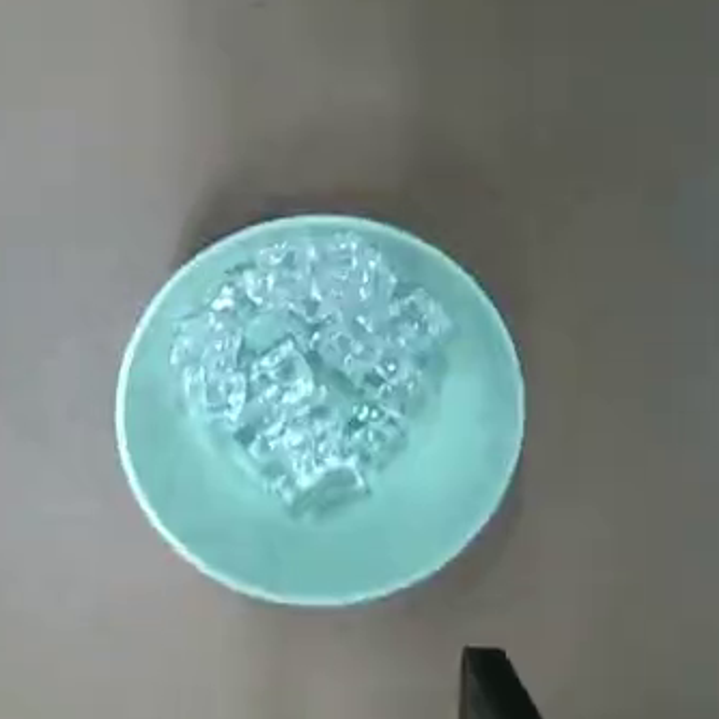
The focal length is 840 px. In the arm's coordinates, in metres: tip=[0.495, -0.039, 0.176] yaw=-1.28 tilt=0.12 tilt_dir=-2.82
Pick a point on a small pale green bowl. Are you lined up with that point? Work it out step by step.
Small pale green bowl: pixel (440, 494)
Where the gripper would land: (252, 417)
Offset right in the picture ≈ 0.069 m
Offset up in the picture ≈ -0.025 m
Picture right, in the arm's axes = (cos(yaw), sin(yaw)) = (cos(-1.28), sin(-1.28)) = (0.287, -0.958)
Picture up, in the arm's axes = (-sin(yaw), cos(yaw)) = (0.958, 0.287)
Move = offset right × picture right + offset up × picture up = 0.069 × (0.287, -0.958) + (-0.025) × (0.958, 0.287) = (-0.004, -0.073) m
Goal = tip + move = (0.495, -0.039) + (-0.004, -0.073) = (0.491, -0.112) m
Length of the move = √((-0.004)² + (-0.073)²) = 0.073 m
Lined up (within 0.02 m)? 0.073 ≥ 0.02, so no
